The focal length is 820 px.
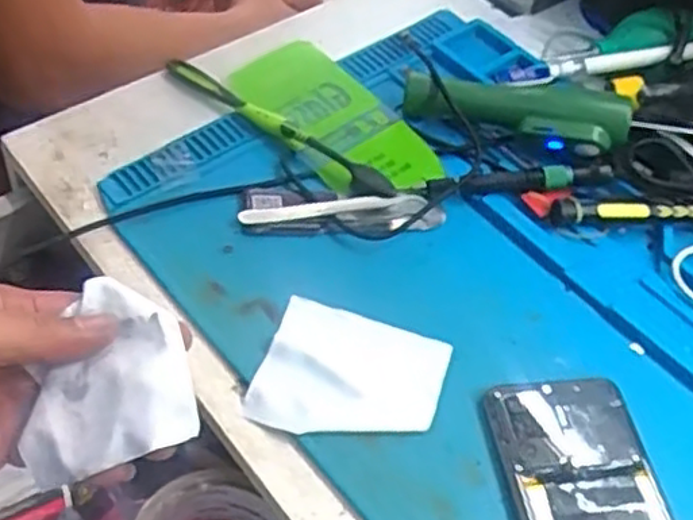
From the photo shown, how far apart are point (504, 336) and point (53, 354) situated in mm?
236

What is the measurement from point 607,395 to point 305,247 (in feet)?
0.58

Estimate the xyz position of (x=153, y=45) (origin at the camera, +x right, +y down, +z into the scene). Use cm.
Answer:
(-17.1, -19.0, 70.5)

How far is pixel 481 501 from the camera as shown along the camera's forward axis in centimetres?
39.1

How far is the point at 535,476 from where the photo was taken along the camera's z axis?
0.40m

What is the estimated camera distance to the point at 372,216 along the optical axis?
48.6cm

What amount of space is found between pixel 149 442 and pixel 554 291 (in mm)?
253

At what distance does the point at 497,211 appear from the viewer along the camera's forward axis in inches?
19.62

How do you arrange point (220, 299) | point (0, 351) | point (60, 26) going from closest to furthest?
1. point (0, 351)
2. point (220, 299)
3. point (60, 26)

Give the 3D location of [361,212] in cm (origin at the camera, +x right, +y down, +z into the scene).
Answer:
(0.8, -2.8, 48.5)

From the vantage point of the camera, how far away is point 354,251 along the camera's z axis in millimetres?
474

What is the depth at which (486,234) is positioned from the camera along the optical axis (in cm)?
49.3

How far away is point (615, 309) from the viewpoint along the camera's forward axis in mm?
466

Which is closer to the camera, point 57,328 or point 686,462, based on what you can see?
point 57,328

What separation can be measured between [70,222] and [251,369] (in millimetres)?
148

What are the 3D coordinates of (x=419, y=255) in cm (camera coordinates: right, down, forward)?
(4.1, -0.2, 47.9)

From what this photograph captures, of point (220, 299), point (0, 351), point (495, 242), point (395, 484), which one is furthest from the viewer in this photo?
point (495, 242)

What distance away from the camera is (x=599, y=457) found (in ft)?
1.34

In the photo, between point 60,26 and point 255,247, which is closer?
point 255,247

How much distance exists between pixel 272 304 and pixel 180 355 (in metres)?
0.10

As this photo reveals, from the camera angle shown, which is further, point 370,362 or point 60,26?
point 60,26

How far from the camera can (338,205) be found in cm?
48.3

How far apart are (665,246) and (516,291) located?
98mm
